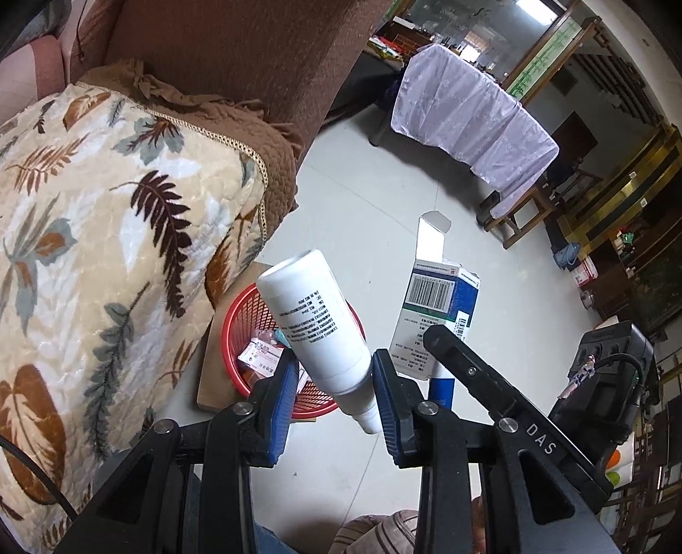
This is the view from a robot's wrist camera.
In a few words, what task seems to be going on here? Putting a bottle into its box
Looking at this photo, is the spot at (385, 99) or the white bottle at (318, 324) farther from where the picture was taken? The spot at (385, 99)
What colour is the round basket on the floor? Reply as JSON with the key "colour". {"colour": "red"}
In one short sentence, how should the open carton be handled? Hold it gently by its sides so the thin card doesn't crush.
